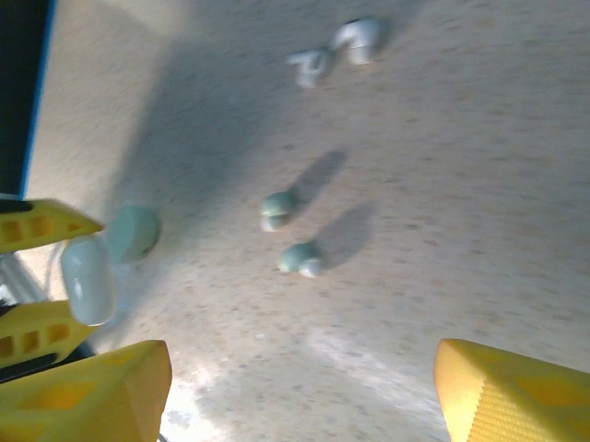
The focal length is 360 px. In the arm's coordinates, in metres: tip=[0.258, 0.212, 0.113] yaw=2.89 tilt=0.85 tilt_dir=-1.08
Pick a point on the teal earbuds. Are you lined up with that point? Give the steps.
Teal earbuds: at (277, 207)
Going straight down, the gripper lands at: (430, 316)
Gap right in the picture ~ -0.086 m
Gap up in the picture ~ 0.062 m
Picture right, in the arm's axes = (cos(yaw), sin(yaw)) = (cos(2.89), sin(2.89)) = (-0.969, 0.249)
Picture up, in the arm's axes = (-sin(yaw), cos(yaw)) = (-0.249, -0.969)
Move = gap right * picture right + gap up * picture up = -0.086 * (-0.969, 0.249) + 0.062 * (-0.249, -0.969) = (0.068, -0.081) m
Goal = tip + move = (0.258, 0.212) + (0.068, -0.081) = (0.326, 0.131) m
Distance to move = sqrt(0.068**2 + (-0.081)**2) = 0.106 m
Lined up (within 0.02 m)? 0.106 >= 0.02, so no
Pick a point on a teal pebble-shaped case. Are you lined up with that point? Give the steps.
Teal pebble-shaped case: at (135, 233)
Going straight down, the gripper lands at: (430, 316)
Gap right in the picture ~ -0.236 m
Gap up in the picture ~ 0.054 m
Picture right, in the arm's axes = (cos(yaw), sin(yaw)) = (cos(2.89), sin(2.89)) = (-0.969, 0.249)
Picture up, in the arm's axes = (-sin(yaw), cos(yaw)) = (-0.249, -0.969)
Move = gap right * picture right + gap up * picture up = -0.236 * (-0.969, 0.249) + 0.054 * (-0.249, -0.969) = (0.215, -0.111) m
Goal = tip + move = (0.258, 0.212) + (0.215, -0.111) = (0.473, 0.101) m
Distance to move = sqrt(0.215**2 + (-0.111)**2) = 0.242 m
Lined up (within 0.02 m)? 0.242 >= 0.02, so no
